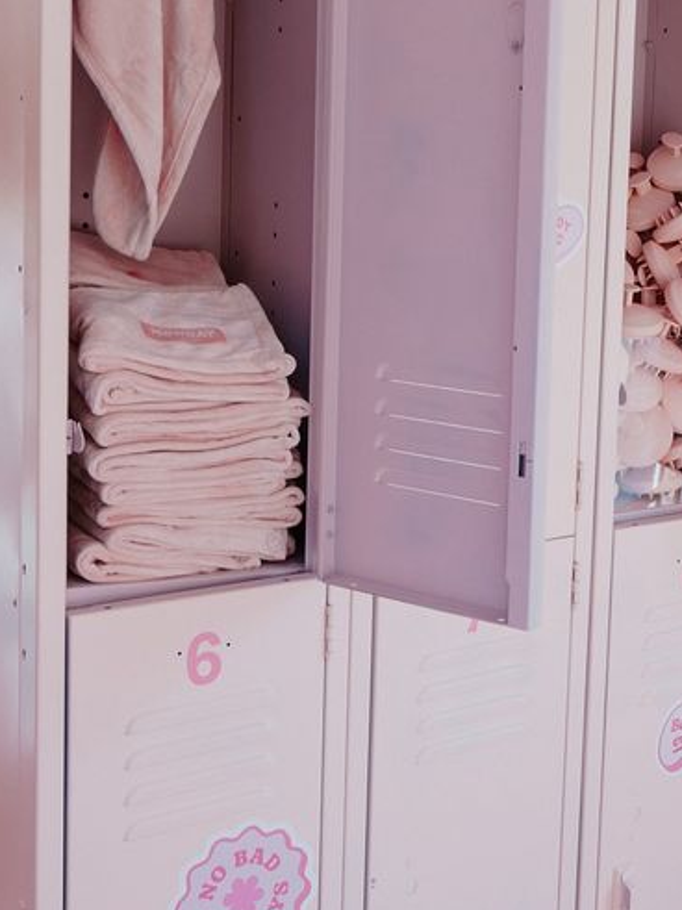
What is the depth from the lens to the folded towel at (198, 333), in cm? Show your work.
Opposite edges: (73, 333), (276, 333)
True size across the view ~ 27.8 cm
Size in the image = 276 - 73 = 203 px
Focal length ~ 1600 px
Depth = focal length * true size / size in the image = 1600 * 27.8 / 203 = 219.1 cm
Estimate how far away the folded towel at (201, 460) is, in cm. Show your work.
Opposite edges: (73, 464), (299, 456)
True size across the view ~ 30.5 cm
Size in the image = sqrt((299 - 73)**2 + (464 - 456)**2) = 226 px
Depth = focal length * true size / size in the image = 1600 * 30.5 / 226 = 215.9 cm
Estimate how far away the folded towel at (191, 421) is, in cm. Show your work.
Opposite edges: (83, 431), (307, 415)
True size across the view ~ 30.4 cm
Size in the image = sqrt((307 - 83)**2 + (431 - 415)**2) = 225 px
Depth = focal length * true size / size in the image = 1600 * 30.4 / 225 = 216.2 cm
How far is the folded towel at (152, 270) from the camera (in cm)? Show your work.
Opposite edges: (69, 261), (219, 265)
True size across the view ~ 22.0 cm
Size in the image = sqrt((219 - 69)**2 + (265 - 261)**2) = 150 px
Depth = focal length * true size / size in the image = 1600 * 22.0 / 150 = 234.7 cm
